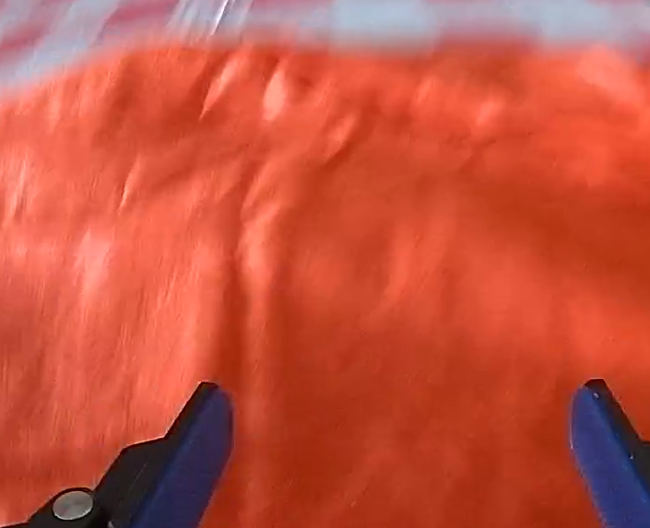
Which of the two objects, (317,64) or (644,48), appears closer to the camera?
(317,64)

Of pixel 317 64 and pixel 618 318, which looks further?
pixel 317 64

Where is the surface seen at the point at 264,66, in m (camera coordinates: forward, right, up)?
(0.240, -0.028, 0.086)

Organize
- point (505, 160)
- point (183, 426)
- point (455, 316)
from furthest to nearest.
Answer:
point (505, 160)
point (455, 316)
point (183, 426)

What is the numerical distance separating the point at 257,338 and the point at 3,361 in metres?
0.101

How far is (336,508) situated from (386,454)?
0.020m

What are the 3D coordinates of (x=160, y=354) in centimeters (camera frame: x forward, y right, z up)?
(17.5, -5.3, -2.8)

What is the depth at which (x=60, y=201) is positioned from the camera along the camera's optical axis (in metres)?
0.223

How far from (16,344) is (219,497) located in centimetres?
10.2

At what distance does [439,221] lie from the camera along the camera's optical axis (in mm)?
183

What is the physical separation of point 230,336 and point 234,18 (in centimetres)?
24.8

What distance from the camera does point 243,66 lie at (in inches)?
9.46

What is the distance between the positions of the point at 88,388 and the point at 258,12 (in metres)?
0.267

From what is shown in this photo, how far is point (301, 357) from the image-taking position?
0.166 meters

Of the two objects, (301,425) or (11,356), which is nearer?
(301,425)

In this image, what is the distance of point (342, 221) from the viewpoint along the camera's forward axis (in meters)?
0.189

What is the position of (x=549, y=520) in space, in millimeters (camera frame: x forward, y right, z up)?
(124, 54, -65)

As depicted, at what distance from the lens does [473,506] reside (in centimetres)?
13.0

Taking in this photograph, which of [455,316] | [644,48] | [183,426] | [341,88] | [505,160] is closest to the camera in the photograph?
[183,426]

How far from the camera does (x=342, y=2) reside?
1.109 ft

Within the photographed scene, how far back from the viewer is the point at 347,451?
0.147 m

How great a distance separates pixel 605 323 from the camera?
6.05 inches

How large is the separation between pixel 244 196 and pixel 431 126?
7.6 centimetres
